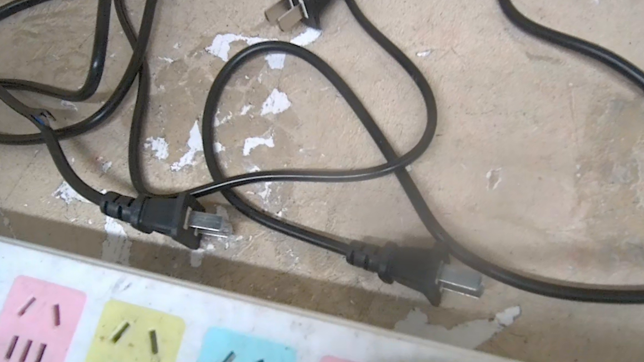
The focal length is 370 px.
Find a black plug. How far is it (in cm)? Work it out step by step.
Location: (177, 217)
Edge pixels: (107, 193), (228, 235)
Span in pixels = √((228 − 107)² + (235 − 193)²) = 128 px
Actual span ≈ 5.3 cm
Distance from the camera = focal length × actual span ÷ span in pixels = 370 × 5.3 ÷ 128 = 15.3 cm
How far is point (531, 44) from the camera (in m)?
0.182
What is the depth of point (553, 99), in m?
0.173
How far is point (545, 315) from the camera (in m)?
0.148
